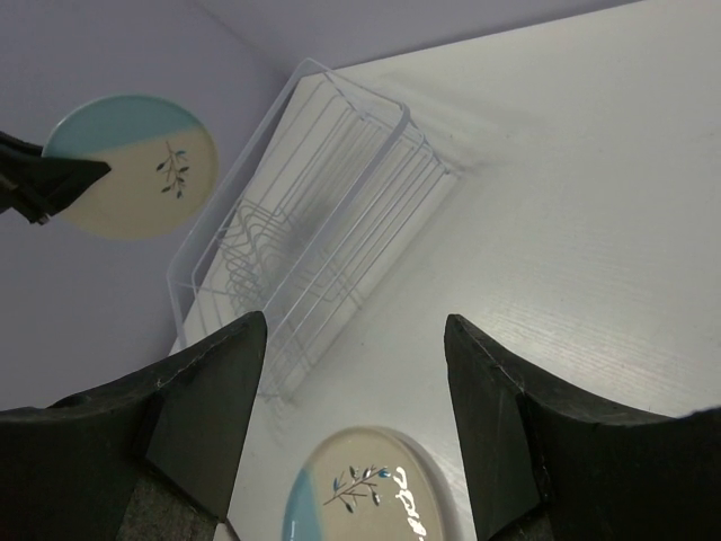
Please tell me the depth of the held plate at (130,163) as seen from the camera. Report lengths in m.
0.540 m
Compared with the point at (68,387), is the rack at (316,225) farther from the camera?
no
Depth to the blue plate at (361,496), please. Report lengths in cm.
43.3 cm
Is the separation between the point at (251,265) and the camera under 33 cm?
no
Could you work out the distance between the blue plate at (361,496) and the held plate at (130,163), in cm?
46.8 cm
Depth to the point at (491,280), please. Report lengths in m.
0.420 m
